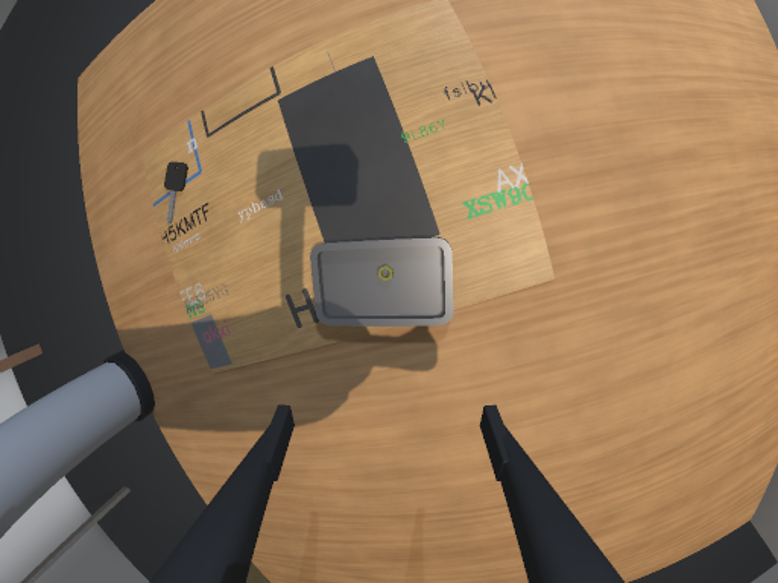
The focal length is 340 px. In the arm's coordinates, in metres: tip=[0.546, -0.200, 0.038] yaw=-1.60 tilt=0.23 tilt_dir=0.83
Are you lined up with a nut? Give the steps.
Nut: at (382, 275)
Spot straight below the gripper: (413, 332)
Error right in the image ≈ -0.022 m
Error up in the image ≈ 0.044 m
Image right, in the arm's axes = (cos(yaw), sin(yaw)) = (cos(-1.60), sin(-1.60)) = (-0.029, -1.000)
Image up, in the arm's axes = (-sin(yaw), cos(yaw)) = (1.000, -0.029)
Move = error right * image right + error up * image up = -0.022 * (-0.029, -1.000) + 0.044 * (1.000, -0.029) = (0.045, 0.021) m
Goal = tip + move = (0.546, -0.200) + (0.045, 0.021) = (0.591, -0.179) m
Distance to move = sqrt(0.045^2 + 0.021^2) = 0.050 m
Lined up (within 0.02 m)? 0.050 >= 0.02, so no
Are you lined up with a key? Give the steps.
Key: at (175, 182)
Spot straight below the gripper: (413, 332)
Error right in the image ≈ -0.216 m
Error up in the image ≈ 0.126 m
Image right, in the arm's axes = (cos(yaw), sin(yaw)) = (cos(-1.60), sin(-1.60)) = (-0.029, -1.000)
Image up, in the arm's axes = (-sin(yaw), cos(yaw)) = (1.000, -0.029)
Move = error right * image right + error up * image up = -0.216 * (-0.029, -1.000) + 0.126 * (1.000, -0.029) = (0.132, 0.212) m
Goal = tip + move = (0.546, -0.200) + (0.132, 0.212) = (0.678, 0.012) m
Distance to move = sqrt(0.132^2 + 0.212^2) = 0.250 m
Lined up (within 0.02 m)? 0.250 >= 0.02, so no
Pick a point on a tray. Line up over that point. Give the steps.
Tray: at (376, 298)
Spot straight below the gripper: (413, 332)
Error right in the image ≈ -0.028 m
Error up in the image ≈ 0.026 m
Image right, in the arm's axes = (cos(yaw), sin(yaw)) = (cos(-1.60), sin(-1.60)) = (-0.029, -1.000)
Image up, in the arm's axes = (-sin(yaw), cos(yaw)) = (1.000, -0.029)
Move = error right * image right + error up * image up = -0.028 * (-0.029, -1.000) + 0.026 * (1.000, -0.029) = (0.027, 0.027) m
Goal = tip + move = (0.546, -0.200) + (0.027, 0.027) = (0.573, -0.173) m
Distance to move = sqrt(0.027^2 + 0.027^2) = 0.038 m
Lined up before the move (within 0.02 m)? 0.038 >= 0.02, so no
